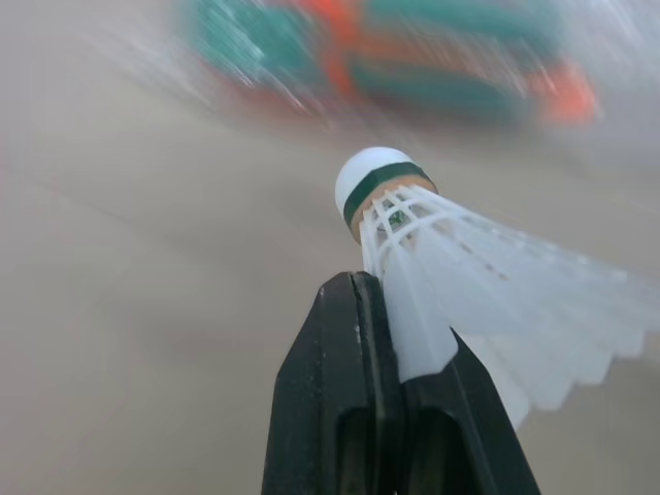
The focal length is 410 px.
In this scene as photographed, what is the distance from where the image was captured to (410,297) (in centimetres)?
7.0

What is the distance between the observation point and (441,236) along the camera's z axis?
96 mm

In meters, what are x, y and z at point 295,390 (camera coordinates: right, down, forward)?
(-0.006, 0.021, 0.060)

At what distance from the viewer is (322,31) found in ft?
0.71

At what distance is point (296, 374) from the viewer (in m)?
0.06

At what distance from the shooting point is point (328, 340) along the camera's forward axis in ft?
0.21

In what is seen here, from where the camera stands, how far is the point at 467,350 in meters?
0.06

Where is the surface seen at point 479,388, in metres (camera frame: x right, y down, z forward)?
(0.022, 0.021, 0.060)

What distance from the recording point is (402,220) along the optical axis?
96 millimetres

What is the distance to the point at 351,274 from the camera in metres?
0.08

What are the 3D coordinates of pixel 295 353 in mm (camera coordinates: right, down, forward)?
(-6, 17, 65)

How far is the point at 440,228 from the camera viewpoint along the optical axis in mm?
96
